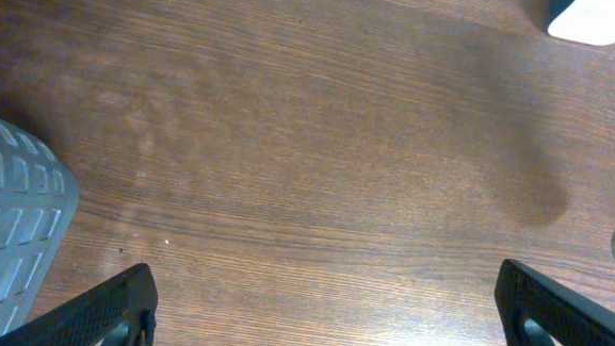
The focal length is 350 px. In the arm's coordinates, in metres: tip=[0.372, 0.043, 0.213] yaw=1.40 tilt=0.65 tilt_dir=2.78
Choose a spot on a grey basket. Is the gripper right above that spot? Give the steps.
Grey basket: at (32, 188)
Spot straight below the gripper: (291, 240)
Offset right in the image ≈ -0.164 m
Offset up in the image ≈ 0.036 m
Image right, in the arm's axes = (cos(yaw), sin(yaw)) = (cos(1.40), sin(1.40)) = (0.170, 0.985)
Image up, in the arm's axes = (-sin(yaw), cos(yaw)) = (-0.985, 0.170)
Move = offset right × image right + offset up × image up = -0.164 × (0.170, 0.985) + 0.036 × (-0.985, 0.170) = (-0.063, -0.155) m
New position = tip + move = (0.372, 0.043) + (-0.063, -0.155) = (0.309, -0.112) m
Distance to move = √((-0.063)² + (-0.155)²) = 0.167 m
Lined up (within 0.02 m)? 0.167 ≥ 0.02, so no
